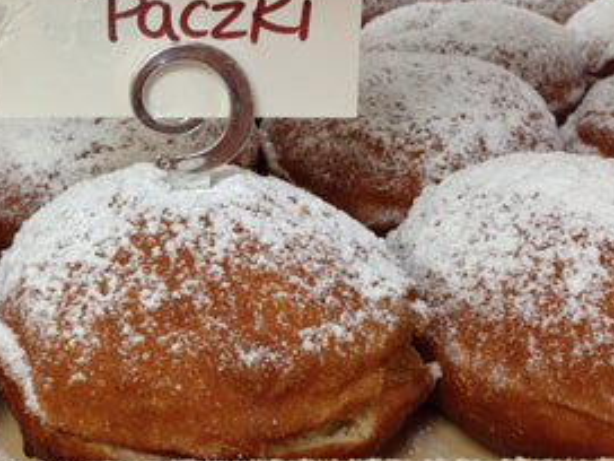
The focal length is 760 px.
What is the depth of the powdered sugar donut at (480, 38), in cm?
28.0
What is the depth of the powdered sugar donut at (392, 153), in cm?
22.1
